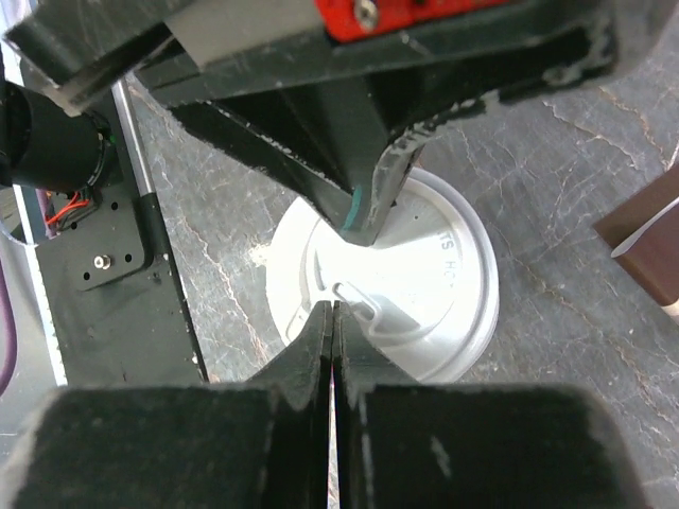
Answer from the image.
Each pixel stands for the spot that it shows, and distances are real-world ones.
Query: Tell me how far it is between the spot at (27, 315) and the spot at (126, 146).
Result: about 16.1 cm
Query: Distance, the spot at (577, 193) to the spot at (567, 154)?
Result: about 2.2 cm
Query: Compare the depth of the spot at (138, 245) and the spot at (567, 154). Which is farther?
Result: the spot at (138, 245)
